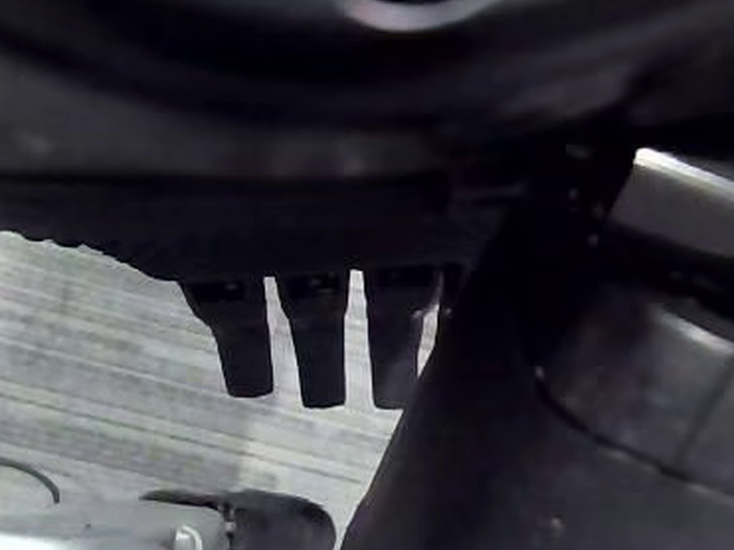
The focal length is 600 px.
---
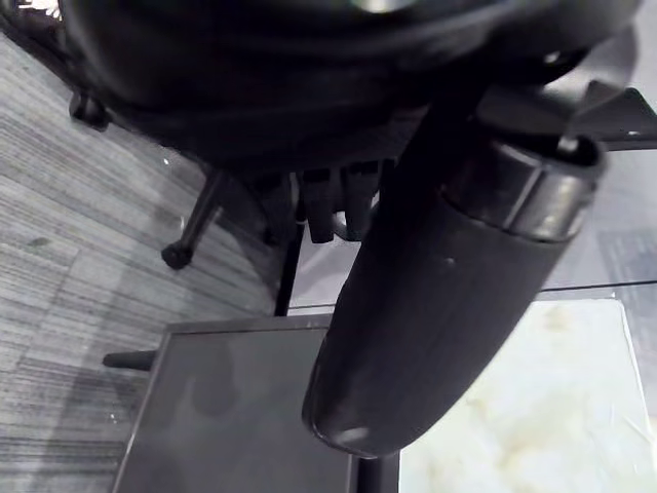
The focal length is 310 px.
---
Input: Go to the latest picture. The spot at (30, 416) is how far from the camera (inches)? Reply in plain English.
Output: Along the camera's viewing axis, the spot at (30, 416) is 20 inches out.
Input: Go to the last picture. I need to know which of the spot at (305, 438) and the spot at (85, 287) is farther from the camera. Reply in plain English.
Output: Of the two, the spot at (305, 438) and the spot at (85, 287), the farther is the spot at (85, 287).
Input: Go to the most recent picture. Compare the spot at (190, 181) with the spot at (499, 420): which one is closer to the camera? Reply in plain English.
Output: The spot at (190, 181) and the spot at (499, 420) differ in depth, and the closer of them is the spot at (499, 420).
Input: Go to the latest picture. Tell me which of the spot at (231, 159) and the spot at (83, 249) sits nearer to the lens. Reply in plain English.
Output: Weighing the spot at (231, 159) against the spot at (83, 249) for camera distance, the nearer is the spot at (231, 159).
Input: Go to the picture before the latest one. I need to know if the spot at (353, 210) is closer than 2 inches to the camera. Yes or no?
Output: no
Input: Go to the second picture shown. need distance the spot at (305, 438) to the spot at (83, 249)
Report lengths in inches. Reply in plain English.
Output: The straight-line distance between the spot at (305, 438) and the spot at (83, 249) is 24 inches.
